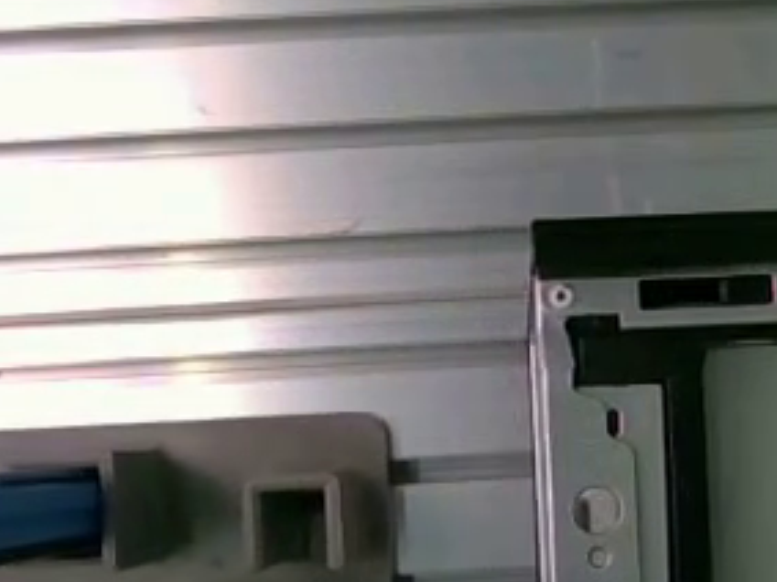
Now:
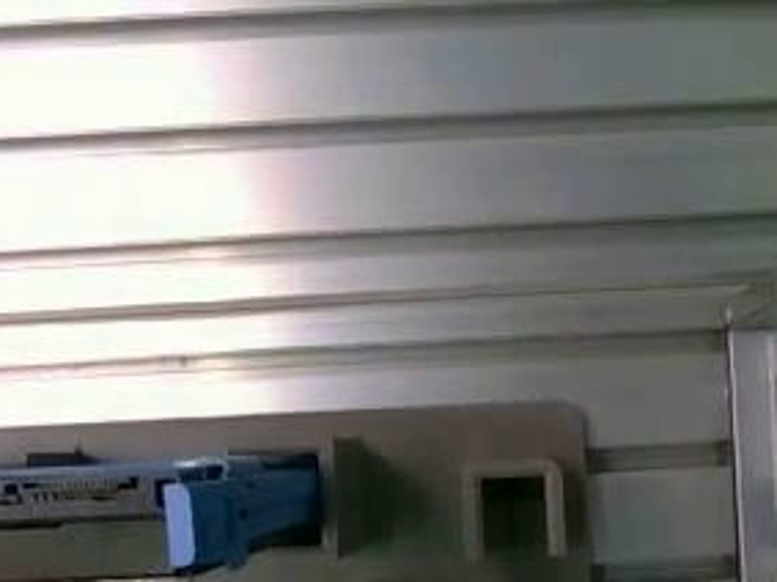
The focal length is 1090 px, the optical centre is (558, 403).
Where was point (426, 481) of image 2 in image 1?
[224, 494]
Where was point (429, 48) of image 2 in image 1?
[238, 61]
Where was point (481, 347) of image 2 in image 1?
[287, 359]
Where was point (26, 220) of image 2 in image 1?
out of view
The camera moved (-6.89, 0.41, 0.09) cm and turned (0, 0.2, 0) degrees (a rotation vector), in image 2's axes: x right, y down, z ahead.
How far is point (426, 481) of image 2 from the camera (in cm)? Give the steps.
Match in image 1: (224, 494)
Lens distortion: small
Corrected for the turn = (224, 494) rotated by (0, -0.2, 0) degrees = (220, 494)
Disparity in x = 220 − 426 = -206 px
Pixels from centre = 220 − 558 = -338 px
Depth = (focal length × move right − pixels from centre × move ahead) / disparity = (1090 × (-6.89) − (-338) × 0.09) / (-206) = (-7510.1 − (-30.42)) / (-206) = -7479.68 / (-206) = 36.3 cm
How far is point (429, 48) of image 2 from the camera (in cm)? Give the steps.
Match in image 1: (238, 61)
Lens distortion: small
Corrected for the turn = (238, 61) rotated by (0, -0.2, 0) degrees = (234, 61)
Disparity in x = 234 − 429 = -195 px
Pixels from centre = 234 − 558 = -324 px
Depth = (focal length × move right − pixels from centre × move ahead) / disparity = (1090 × (-6.89) − (-324) × 0.09) / (-195) = (-7510.1 − (-29.16)) / (-195) = -7480.94 / (-195) = 38.4 cm
